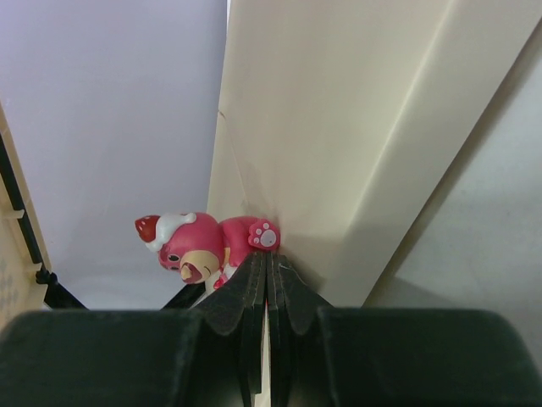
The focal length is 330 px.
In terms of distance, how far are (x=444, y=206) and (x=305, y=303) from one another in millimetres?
53

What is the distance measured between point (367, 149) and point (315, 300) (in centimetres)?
4.4

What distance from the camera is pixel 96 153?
1.388ft

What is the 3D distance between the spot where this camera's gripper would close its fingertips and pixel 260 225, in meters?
0.01

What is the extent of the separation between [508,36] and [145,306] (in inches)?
19.23

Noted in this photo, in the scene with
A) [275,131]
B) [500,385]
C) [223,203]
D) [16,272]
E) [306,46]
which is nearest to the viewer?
[500,385]

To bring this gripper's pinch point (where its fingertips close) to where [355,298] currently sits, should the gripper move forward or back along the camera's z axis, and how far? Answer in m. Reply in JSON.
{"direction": "back", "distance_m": 0.027}

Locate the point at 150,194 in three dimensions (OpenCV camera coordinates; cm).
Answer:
(-16.2, -1.1, 45.3)

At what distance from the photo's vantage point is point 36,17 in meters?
0.38

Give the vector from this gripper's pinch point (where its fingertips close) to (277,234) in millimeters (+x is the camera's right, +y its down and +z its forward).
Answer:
(7, -3, 10)

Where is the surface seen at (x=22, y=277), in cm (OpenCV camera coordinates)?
(-25.9, 7.9, 34.6)

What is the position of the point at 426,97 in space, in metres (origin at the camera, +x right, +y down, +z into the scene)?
(0.037, -0.025, 0.079)

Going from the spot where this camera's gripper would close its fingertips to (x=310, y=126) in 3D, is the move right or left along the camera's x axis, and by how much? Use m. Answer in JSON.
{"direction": "right", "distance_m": 0.019}

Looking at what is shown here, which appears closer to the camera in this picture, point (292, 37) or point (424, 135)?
point (424, 135)

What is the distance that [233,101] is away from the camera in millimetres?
262

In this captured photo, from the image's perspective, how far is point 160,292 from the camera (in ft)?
1.54

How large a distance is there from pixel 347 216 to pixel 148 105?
39.9cm

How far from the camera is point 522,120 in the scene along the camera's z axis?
7.9 cm

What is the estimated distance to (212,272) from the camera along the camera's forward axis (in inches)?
6.08

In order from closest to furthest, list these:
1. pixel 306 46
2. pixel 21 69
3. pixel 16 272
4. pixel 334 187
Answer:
pixel 334 187 → pixel 306 46 → pixel 16 272 → pixel 21 69

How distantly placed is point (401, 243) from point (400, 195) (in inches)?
1.14

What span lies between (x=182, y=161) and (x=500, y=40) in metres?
0.43

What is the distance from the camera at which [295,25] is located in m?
0.14

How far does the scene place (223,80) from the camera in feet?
0.98

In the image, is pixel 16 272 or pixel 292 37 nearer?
pixel 292 37

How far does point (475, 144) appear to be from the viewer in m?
0.09
